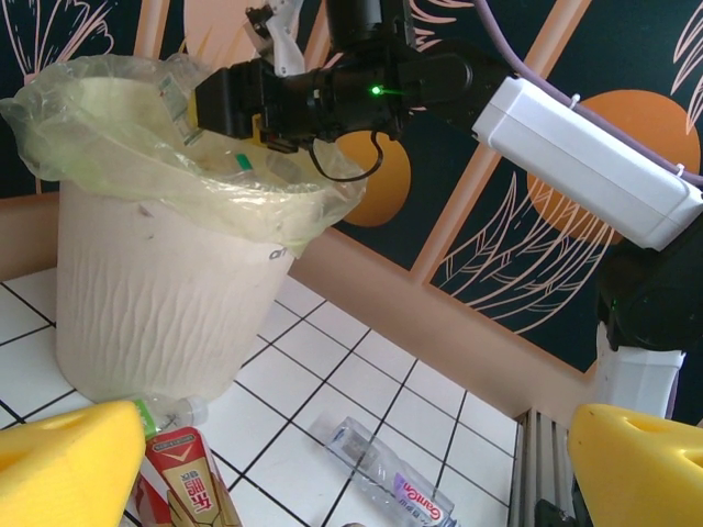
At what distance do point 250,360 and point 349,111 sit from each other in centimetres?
38.6

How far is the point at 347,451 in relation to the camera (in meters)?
0.54

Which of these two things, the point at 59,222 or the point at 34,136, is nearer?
the point at 34,136

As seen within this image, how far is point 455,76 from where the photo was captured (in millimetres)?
326

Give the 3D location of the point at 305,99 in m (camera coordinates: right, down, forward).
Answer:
(-0.038, -0.147, 0.381)

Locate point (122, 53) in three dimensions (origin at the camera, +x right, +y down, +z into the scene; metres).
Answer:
(-0.291, -0.273, 0.552)

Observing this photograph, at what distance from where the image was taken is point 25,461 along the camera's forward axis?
2.60 inches

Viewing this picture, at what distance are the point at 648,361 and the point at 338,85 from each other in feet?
1.16

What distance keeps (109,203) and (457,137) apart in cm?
55.1

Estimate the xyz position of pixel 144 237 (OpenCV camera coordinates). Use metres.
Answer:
(-0.170, -0.024, 0.359)

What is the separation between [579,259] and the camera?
70.1 cm

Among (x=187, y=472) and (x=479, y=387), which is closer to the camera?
(x=187, y=472)

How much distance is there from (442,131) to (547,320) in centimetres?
37.1

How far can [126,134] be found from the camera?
1.076ft

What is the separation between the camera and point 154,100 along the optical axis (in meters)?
0.50

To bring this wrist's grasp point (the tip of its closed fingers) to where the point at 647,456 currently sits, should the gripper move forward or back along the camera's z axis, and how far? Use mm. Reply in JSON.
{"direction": "back", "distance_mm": 23}

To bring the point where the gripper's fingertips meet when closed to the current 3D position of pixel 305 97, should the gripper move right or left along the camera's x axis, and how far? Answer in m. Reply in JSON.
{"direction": "left", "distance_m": 0.040}

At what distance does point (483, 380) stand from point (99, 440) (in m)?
0.82

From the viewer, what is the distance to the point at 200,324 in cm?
42.2

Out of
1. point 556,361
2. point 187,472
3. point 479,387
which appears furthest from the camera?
point 479,387

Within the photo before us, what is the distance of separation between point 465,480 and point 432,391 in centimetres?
16.2

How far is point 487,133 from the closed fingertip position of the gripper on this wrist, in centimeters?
30.7

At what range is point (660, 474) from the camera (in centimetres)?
6.8

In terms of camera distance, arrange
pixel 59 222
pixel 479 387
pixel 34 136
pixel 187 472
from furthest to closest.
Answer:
pixel 479 387 → pixel 59 222 → pixel 187 472 → pixel 34 136

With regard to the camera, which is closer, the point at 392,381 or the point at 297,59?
the point at 297,59

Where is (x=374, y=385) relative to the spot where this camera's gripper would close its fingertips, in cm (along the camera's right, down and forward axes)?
(3.7, 15.2, 58.1)

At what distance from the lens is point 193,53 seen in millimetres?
652
